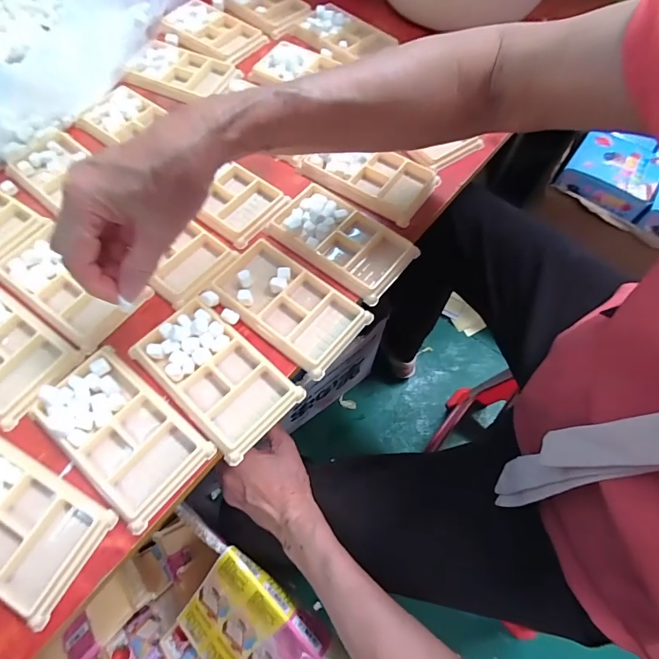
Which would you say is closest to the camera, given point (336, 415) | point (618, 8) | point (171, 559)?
point (618, 8)

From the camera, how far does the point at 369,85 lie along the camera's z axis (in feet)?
0.931

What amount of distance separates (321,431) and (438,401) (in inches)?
12.18

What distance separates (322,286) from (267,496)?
0.208m

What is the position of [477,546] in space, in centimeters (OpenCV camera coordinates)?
(14.8, 22.0, 40.4)

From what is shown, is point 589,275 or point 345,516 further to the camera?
point 589,275

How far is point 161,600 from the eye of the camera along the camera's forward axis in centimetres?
52.1

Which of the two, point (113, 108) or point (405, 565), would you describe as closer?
point (405, 565)

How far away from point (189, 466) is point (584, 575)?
1.153ft

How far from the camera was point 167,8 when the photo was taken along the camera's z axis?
0.549 meters

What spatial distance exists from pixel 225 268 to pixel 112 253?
10.1cm

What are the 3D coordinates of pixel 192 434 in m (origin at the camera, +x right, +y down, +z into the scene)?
(-0.107, 0.082, 0.304)

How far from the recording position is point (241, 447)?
0.304 metres

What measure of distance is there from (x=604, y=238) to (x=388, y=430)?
0.628m

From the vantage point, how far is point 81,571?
263mm

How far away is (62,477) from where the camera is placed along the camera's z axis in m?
0.291

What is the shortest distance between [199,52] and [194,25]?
0.202 ft

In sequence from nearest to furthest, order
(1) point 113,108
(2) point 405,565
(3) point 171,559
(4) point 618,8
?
(4) point 618,8
(2) point 405,565
(1) point 113,108
(3) point 171,559

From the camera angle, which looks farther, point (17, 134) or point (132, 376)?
point (17, 134)

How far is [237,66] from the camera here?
0.525 metres

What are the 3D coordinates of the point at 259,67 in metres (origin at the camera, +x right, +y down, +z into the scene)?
(-0.088, -0.319, 0.506)

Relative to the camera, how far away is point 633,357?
26.0 cm

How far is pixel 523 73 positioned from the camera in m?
0.294
